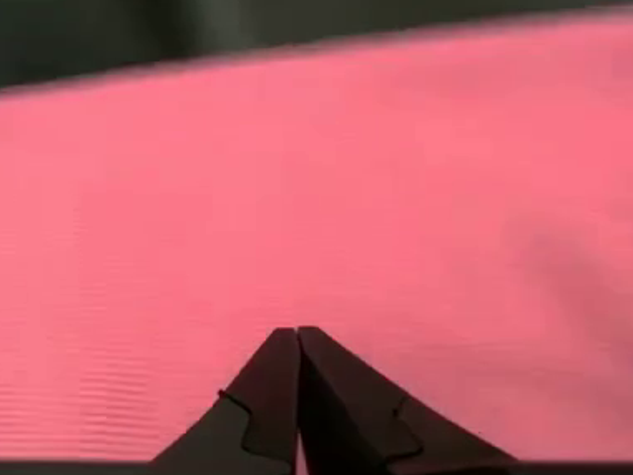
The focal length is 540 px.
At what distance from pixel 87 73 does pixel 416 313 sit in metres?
0.160

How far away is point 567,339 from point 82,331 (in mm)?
124

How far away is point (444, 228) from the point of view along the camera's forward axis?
151 millimetres

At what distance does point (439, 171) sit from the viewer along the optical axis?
0.161 meters

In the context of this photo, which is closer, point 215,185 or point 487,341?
point 487,341

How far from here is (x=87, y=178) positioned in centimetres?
17.1

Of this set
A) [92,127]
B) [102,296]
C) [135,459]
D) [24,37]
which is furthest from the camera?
[24,37]

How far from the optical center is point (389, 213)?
0.155 meters

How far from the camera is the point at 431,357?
0.435 ft

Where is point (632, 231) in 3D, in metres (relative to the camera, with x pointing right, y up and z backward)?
(0.077, 0.001, -0.145)

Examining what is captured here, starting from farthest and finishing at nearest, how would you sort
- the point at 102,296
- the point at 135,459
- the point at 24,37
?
the point at 24,37 > the point at 102,296 > the point at 135,459

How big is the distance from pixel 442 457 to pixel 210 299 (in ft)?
0.317

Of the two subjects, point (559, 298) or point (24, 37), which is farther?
point (24, 37)

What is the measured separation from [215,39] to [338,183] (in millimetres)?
90

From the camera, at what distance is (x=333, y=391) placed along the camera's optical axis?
0.253ft

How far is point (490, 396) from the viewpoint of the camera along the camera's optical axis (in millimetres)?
127

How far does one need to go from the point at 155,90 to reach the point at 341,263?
3.73 inches

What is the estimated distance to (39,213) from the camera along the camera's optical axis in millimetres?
166

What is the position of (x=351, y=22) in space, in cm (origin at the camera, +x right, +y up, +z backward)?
(1.2, 7.9, -20.4)

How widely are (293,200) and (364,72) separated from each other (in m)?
0.053

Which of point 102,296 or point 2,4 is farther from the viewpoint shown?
point 2,4

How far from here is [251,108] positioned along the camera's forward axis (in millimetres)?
177

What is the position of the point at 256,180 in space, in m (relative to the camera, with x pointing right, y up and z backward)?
(-0.019, 0.017, -0.164)
